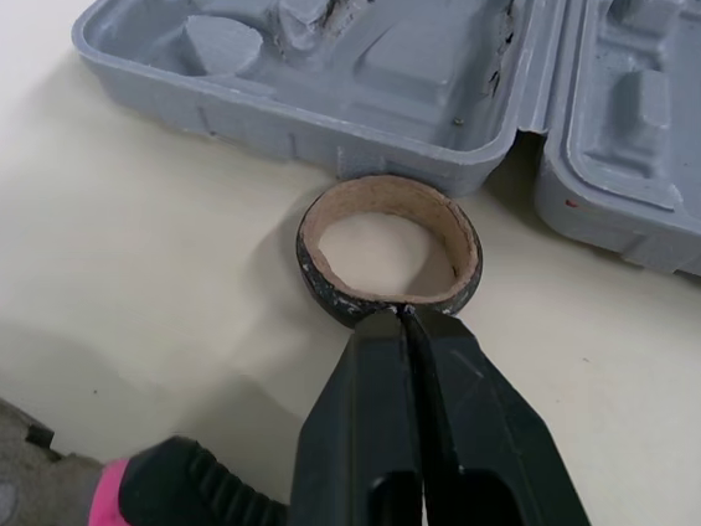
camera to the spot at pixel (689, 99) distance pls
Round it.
About 14 centimetres.
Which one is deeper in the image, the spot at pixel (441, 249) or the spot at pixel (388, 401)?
The spot at pixel (441, 249).
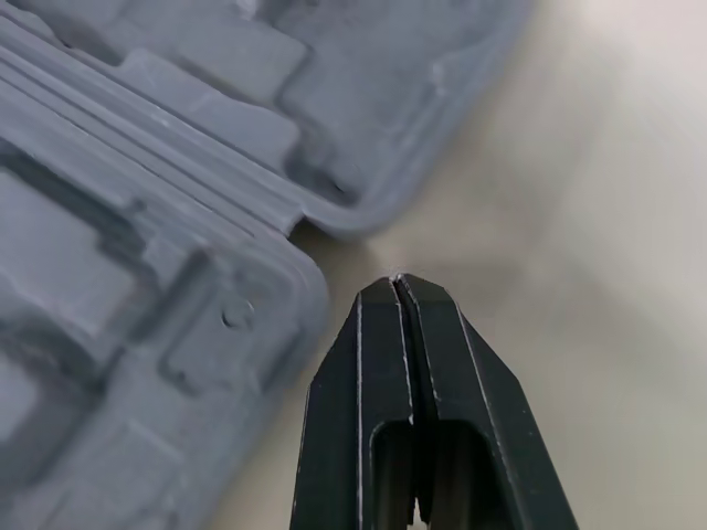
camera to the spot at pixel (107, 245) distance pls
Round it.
About 10 centimetres.
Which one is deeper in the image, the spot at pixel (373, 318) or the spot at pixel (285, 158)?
The spot at pixel (285, 158).
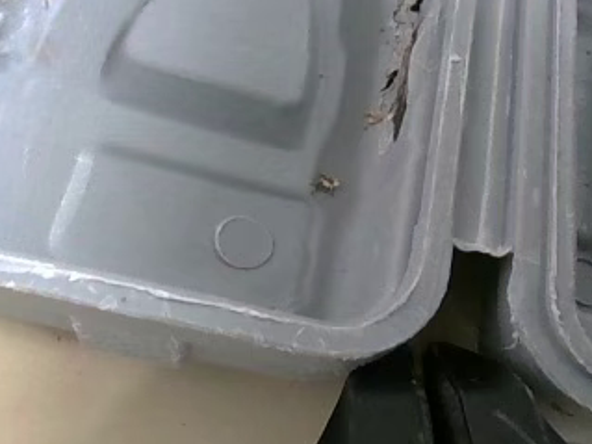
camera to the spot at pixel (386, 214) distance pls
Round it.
About 9 centimetres.
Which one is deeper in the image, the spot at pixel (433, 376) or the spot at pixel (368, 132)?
The spot at pixel (368, 132).
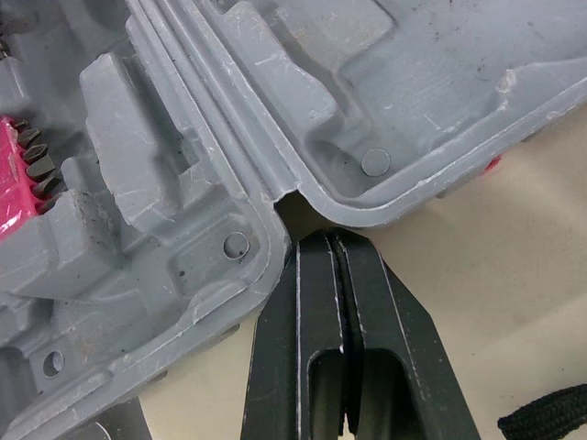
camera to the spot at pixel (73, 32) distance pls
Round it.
About 15 centimetres.
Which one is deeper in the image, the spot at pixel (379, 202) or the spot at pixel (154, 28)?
The spot at pixel (154, 28).
